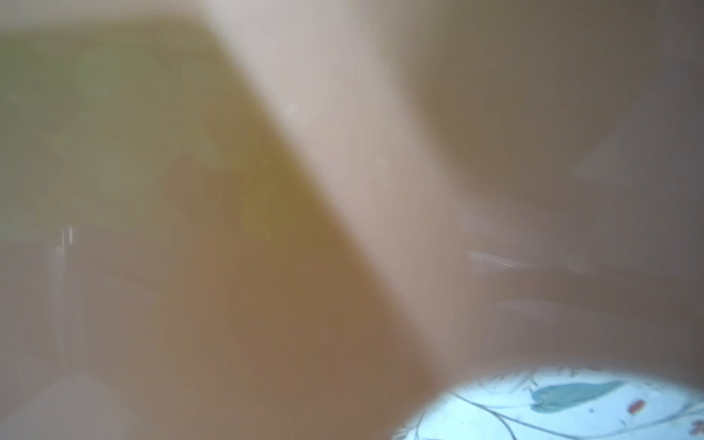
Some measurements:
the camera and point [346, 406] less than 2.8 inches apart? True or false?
False.
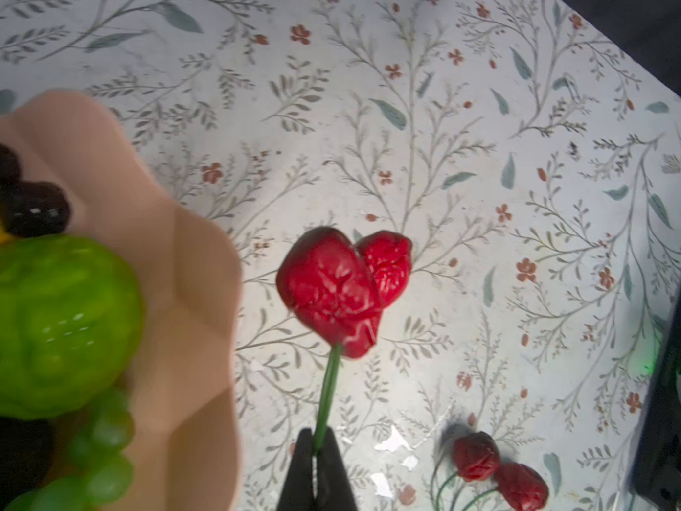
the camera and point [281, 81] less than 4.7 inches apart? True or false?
False.
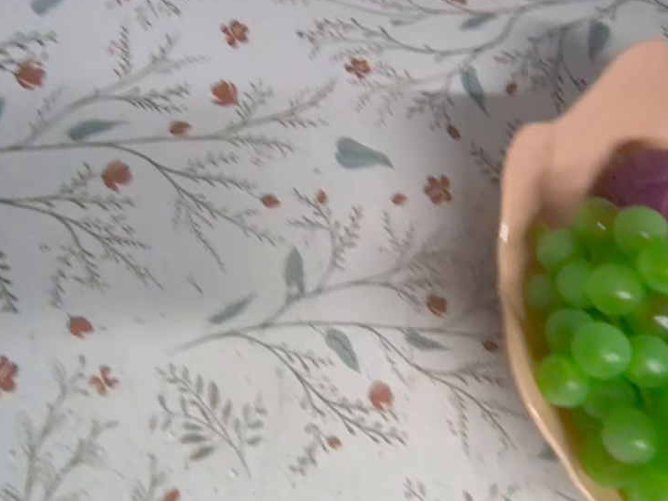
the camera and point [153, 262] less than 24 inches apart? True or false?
True.
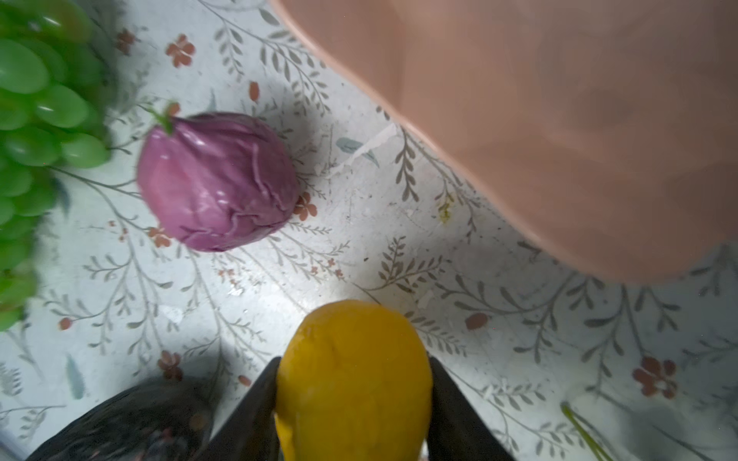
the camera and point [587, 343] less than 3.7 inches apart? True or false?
False.
